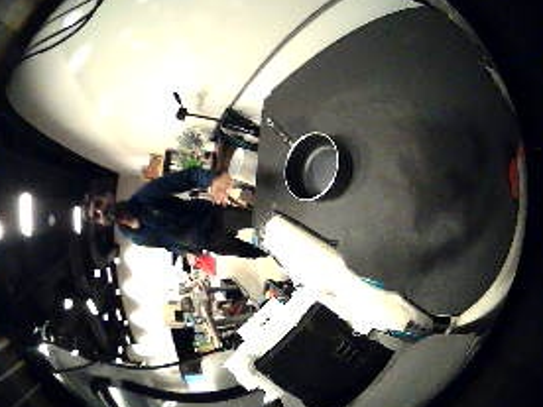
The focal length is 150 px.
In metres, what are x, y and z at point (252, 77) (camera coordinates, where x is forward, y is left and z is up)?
(0.687, 0.091, 0.727)

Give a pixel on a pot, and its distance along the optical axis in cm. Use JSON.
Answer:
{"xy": [311, 164], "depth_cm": 50.1}

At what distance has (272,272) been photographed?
2104 mm

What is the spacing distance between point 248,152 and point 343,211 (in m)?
1.014

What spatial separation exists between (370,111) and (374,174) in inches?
7.13

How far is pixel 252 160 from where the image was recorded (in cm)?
121.5

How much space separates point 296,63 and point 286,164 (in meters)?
0.586

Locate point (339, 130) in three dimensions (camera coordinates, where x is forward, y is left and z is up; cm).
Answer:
(42.1, -21.8, 22.3)

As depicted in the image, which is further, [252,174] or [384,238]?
[252,174]

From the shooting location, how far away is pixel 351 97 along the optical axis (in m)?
0.376

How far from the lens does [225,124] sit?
3.283 ft

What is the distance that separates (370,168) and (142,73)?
1.282 metres

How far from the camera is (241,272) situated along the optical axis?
284.6 centimetres

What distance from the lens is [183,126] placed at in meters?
1.235

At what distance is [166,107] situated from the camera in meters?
0.898

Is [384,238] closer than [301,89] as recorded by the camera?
Yes

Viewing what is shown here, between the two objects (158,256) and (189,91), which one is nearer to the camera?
(189,91)

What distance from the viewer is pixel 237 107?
3.179 ft
